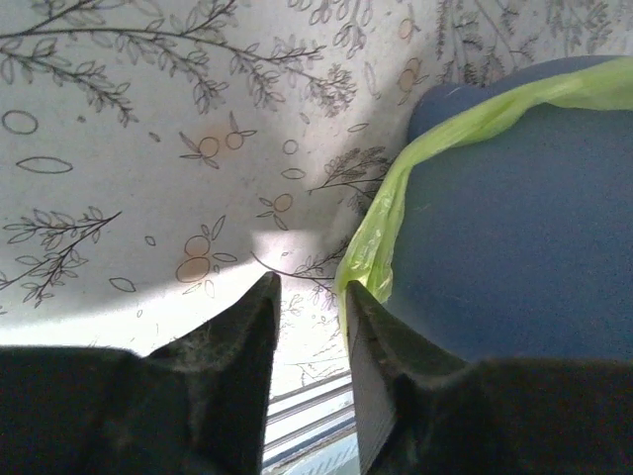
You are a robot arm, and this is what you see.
pixel 45,37 compared to pixel 221,164, nearer ... Pixel 45,37.
pixel 295,441 observed depth ... 269 mm.
range to pixel 366,141 ... 163 mm.
pixel 345,165 z-depth ... 163 mm.
point-to-point distance pixel 345,165–pixel 221,164 ... 57 mm.
